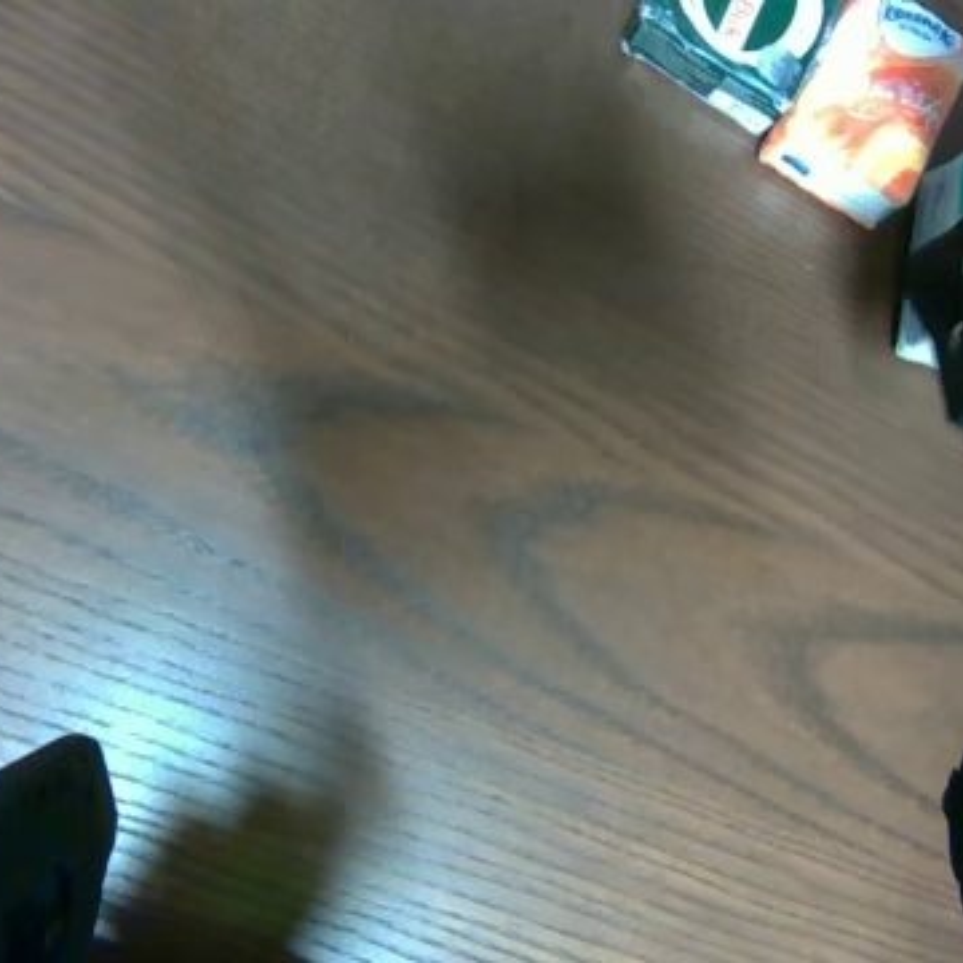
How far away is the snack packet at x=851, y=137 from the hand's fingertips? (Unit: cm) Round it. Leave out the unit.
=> 28
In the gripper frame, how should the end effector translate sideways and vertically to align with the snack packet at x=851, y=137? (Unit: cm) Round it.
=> right 11, up 5
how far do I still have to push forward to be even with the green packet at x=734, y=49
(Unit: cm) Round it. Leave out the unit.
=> 26
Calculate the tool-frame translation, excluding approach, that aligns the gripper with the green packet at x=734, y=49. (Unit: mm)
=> right 72, up 76
